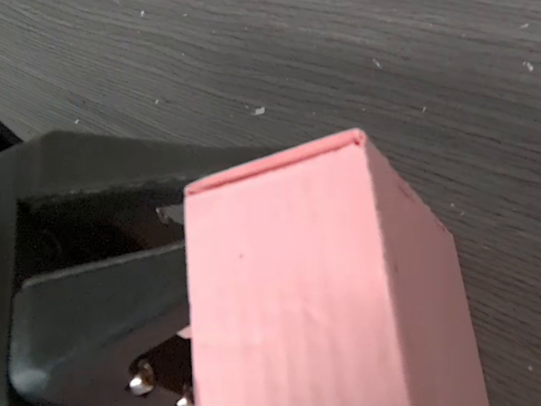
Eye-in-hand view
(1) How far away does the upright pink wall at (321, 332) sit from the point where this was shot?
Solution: 9.0cm
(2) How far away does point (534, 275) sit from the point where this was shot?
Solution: 16.4cm
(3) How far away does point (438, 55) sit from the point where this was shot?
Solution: 19.8cm
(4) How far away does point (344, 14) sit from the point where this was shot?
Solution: 23.0cm
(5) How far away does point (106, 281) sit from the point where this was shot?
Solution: 11.6cm
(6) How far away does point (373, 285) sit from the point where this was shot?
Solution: 8.8cm
